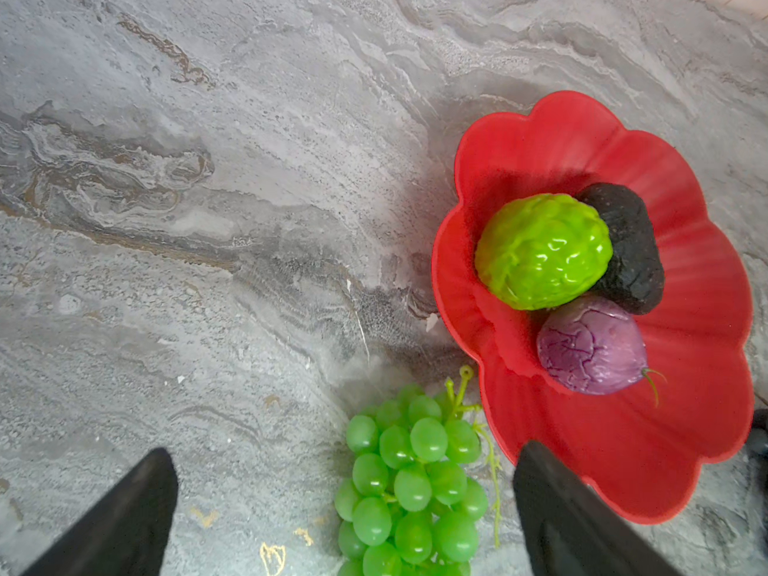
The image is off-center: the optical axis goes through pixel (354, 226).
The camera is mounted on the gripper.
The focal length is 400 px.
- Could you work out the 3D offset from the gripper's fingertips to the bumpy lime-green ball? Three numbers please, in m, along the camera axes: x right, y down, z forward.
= (0.116, -0.044, 0.138)
